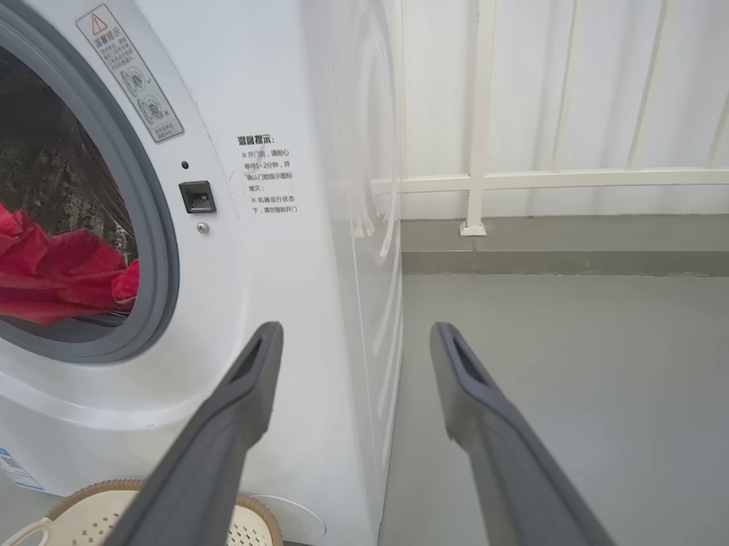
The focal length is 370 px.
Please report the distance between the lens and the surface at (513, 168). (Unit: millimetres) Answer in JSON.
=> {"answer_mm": 1160}
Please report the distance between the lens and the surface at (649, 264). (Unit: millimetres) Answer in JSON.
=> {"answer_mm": 997}
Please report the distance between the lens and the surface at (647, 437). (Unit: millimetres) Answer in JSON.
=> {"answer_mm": 575}
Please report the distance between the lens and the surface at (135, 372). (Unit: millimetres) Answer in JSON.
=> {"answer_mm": 360}
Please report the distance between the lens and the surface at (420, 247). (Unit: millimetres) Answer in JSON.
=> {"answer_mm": 1125}
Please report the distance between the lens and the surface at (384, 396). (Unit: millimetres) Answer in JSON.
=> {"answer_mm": 480}
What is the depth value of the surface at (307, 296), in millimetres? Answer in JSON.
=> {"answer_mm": 259}
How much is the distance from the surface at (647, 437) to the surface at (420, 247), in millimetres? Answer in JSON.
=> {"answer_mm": 702}
